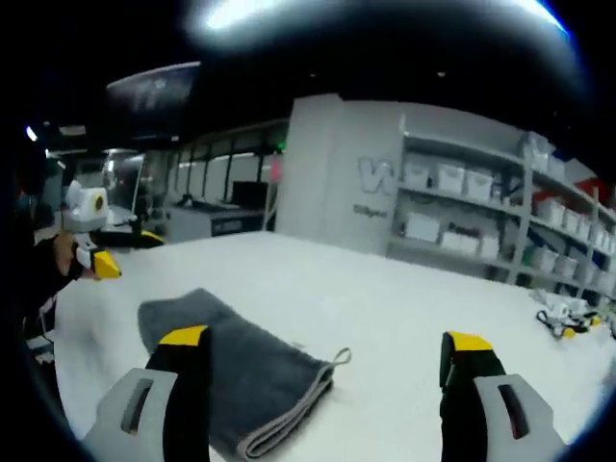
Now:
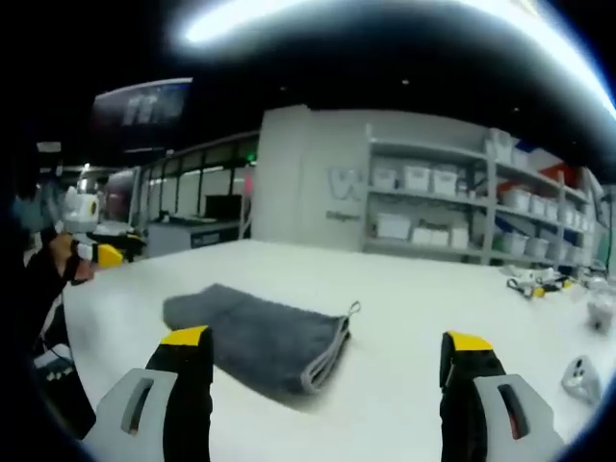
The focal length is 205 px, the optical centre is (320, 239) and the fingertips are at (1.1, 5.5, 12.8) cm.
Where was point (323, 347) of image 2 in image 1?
[289, 404]
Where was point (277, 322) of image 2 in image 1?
[247, 353]
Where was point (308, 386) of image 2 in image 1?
[243, 456]
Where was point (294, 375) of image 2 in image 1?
[234, 437]
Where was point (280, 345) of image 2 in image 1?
[239, 386]
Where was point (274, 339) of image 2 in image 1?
[234, 378]
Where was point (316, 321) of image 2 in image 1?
[292, 361]
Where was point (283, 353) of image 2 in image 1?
[239, 399]
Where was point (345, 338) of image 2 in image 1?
[324, 390]
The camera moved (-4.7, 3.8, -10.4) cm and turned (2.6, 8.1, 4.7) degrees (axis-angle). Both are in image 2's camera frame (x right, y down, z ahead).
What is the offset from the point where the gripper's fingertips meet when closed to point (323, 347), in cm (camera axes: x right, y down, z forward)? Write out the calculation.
Match in image 1: (289, 404)
Lens distortion: too large to triangulate
Estimated depth ≈ 26.0 cm
Right of the camera ≈ 0.5 cm
Down from the camera ≈ 15.3 cm
Offset = (right, down, depth) − fingertips = (0.5, 15.3, 26.0) − (1.1, 5.5, 12.8) = (-0.6, 9.8, 13.2) cm
Between the fingers? no
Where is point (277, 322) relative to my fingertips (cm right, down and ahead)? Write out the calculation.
Match in image 1: (247, 353)
Lens distortion: too large to triangulate
Estimated depth ≈ 31.8 cm
Right of the camera ≈ -7.2 cm
Down from the camera ≈ 13.9 cm
Offset = (right, down, depth) − fingertips = (-7.2, 13.9, 31.8) − (1.1, 5.5, 12.8) = (-8.3, 8.4, 19.0) cm
Between the fingers? no
